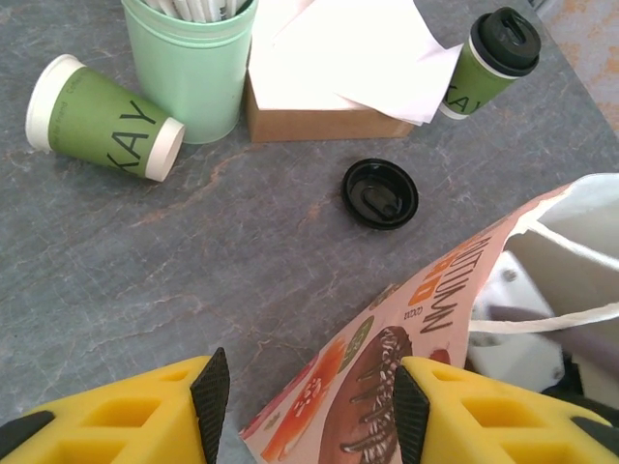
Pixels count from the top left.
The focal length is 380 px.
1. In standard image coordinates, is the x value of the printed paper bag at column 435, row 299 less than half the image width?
no
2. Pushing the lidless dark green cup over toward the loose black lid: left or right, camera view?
right
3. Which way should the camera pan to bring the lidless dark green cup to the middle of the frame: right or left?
left
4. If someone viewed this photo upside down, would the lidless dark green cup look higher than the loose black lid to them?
no
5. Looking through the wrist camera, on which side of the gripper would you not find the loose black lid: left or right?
left
